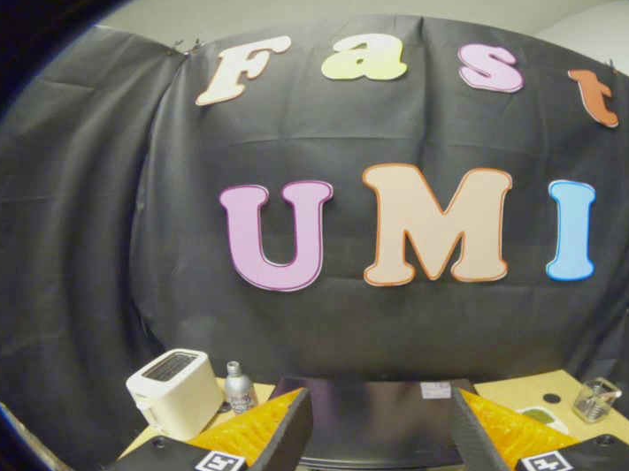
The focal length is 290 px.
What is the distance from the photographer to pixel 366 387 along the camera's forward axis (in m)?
0.426

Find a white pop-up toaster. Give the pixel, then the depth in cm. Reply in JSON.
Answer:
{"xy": [176, 391], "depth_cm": 44.6}

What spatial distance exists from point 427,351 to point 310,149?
65.3 cm

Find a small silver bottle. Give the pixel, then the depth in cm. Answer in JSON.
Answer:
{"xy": [241, 387], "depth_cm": 48.5}

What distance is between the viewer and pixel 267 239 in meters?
0.741

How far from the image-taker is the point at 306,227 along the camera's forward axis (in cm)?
70.6

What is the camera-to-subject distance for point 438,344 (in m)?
0.624

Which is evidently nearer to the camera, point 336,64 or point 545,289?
point 545,289

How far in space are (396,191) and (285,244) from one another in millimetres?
306

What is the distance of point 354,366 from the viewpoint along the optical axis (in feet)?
2.245

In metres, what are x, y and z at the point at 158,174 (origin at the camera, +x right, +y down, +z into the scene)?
(-0.523, -0.243, 0.836)

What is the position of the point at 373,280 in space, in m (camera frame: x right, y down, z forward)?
(0.137, 0.120, 0.657)

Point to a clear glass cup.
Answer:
(597, 399)

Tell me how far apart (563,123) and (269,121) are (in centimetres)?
81.2

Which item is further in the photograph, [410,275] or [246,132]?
[246,132]

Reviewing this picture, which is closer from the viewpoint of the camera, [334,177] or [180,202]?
[334,177]

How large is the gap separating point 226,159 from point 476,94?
0.690m

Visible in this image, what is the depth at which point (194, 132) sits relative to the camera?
80.1cm

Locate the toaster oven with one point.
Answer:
(374,430)

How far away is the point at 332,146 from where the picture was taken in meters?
0.687

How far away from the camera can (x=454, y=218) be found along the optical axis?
60.7 centimetres
